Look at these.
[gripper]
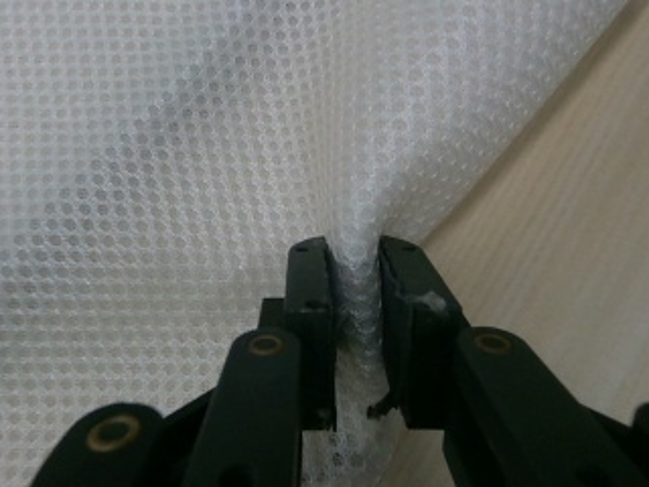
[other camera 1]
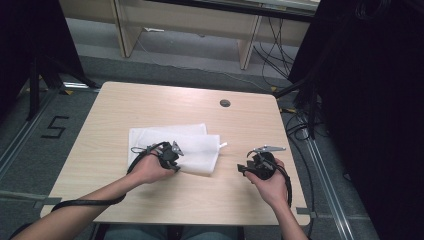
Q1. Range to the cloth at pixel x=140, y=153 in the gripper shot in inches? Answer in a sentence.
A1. I'd estimate 4.7 in.

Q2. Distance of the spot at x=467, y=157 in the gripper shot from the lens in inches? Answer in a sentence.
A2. It's 4.0 in away.

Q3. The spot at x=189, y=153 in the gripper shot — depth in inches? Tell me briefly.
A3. 4.8 in or so.

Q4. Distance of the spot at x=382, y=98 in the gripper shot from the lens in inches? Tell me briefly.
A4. 3.7 in, roughly.

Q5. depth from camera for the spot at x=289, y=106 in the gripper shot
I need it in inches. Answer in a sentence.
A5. It's 4.9 in away.

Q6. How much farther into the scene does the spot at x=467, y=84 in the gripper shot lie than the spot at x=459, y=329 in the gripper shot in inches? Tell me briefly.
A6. 0.8 in behind.

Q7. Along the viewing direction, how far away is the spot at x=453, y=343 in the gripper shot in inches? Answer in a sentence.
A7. It's about 2.9 in away.

